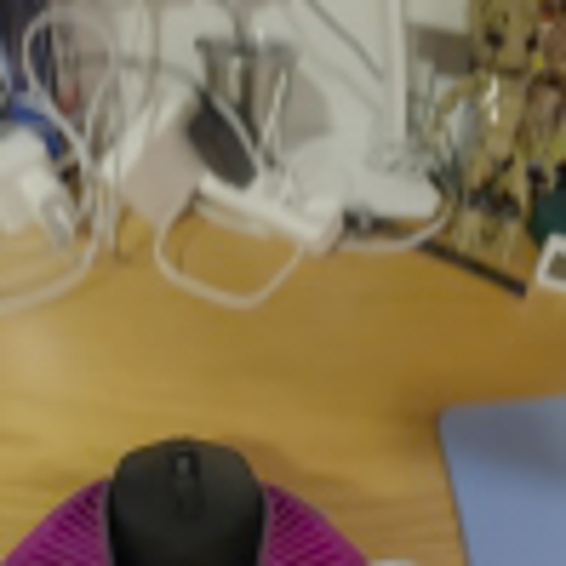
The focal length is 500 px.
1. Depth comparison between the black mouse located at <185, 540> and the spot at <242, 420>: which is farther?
spot at <242, 420>
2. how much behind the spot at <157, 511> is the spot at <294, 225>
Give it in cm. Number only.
25.2
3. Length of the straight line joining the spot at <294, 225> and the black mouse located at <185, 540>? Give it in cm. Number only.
28.1
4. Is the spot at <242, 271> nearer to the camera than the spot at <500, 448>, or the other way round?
spot at <500, 448>
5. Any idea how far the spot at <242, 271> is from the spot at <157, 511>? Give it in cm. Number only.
26.1
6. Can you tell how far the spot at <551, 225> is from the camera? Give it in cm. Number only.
41.7
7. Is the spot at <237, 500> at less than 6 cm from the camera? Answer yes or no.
no
